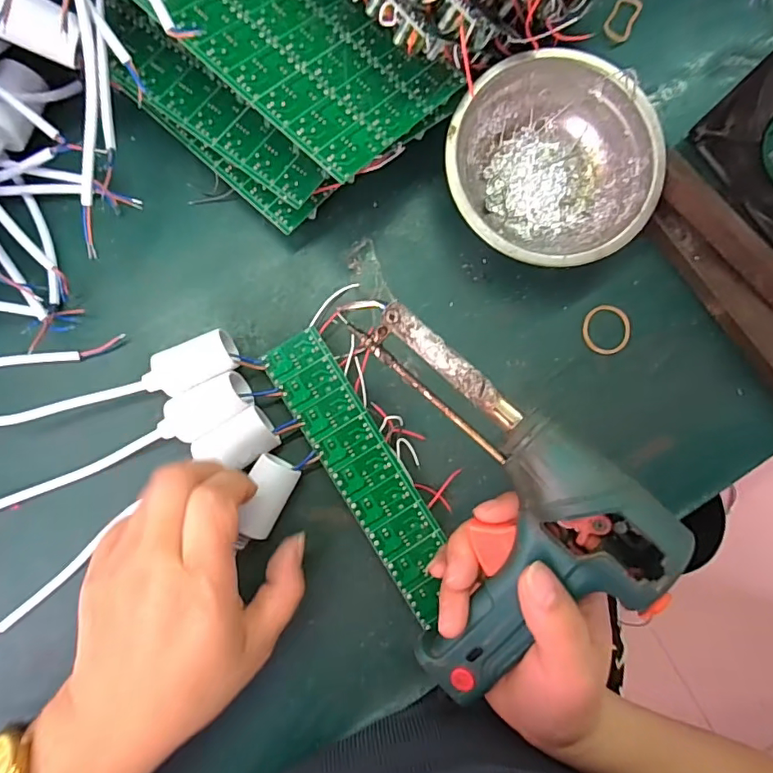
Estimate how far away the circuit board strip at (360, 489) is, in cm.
30.7
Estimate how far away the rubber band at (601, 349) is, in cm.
33.4
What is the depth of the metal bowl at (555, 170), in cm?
31.9
